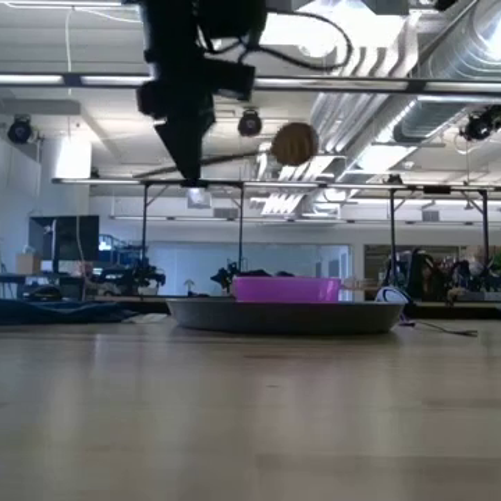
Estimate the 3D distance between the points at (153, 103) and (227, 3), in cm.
15.7
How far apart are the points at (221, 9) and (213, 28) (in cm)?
2.5
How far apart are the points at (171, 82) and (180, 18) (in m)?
0.103
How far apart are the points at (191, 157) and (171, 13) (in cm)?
14.6
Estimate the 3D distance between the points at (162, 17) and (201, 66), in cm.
6.2
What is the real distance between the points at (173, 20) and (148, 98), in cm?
11.0
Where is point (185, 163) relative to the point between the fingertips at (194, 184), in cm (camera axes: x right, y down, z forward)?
-0.8, -2.1, -1.5
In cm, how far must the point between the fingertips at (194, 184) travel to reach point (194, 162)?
2.7
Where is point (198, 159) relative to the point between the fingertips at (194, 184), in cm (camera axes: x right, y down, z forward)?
0.6, -2.5, -1.6
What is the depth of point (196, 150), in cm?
49.7
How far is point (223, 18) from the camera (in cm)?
48.4
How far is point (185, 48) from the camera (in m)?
0.472
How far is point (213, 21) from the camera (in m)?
0.494
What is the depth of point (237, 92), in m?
0.477
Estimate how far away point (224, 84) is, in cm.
47.6
